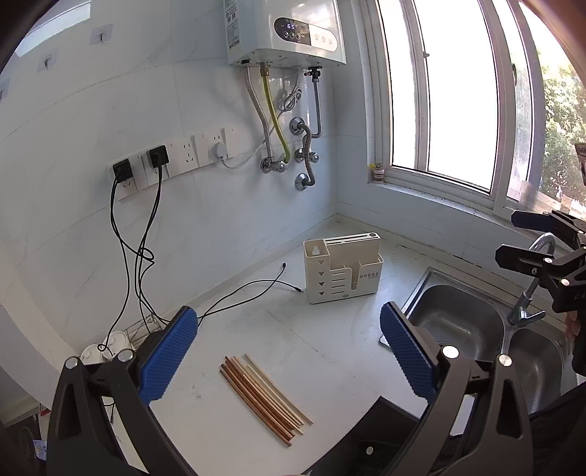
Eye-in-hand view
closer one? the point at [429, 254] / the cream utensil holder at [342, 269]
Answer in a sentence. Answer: The cream utensil holder at [342, 269] is in front.
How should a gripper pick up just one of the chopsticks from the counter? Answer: Close the fingertips gently across the middle of an outer chopstick, so that the ones beside it aren't disturbed.
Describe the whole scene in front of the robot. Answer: A white kitchen counter runs along a tiled wall and under a bright window, with a sink on the right. Several chopsticks and a cream holder sit on the counter, and black cables hang from the wall outlets. A white water heater with exposed pipes is mounted high in the corner, and black robot gripper parts show at the bottom of the view.
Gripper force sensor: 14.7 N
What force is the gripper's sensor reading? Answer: The gripper's force sensor reads 14.7 N.
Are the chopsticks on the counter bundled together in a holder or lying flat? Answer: They are lying flat on the counter, side by side.
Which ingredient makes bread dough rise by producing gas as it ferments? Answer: Yeast
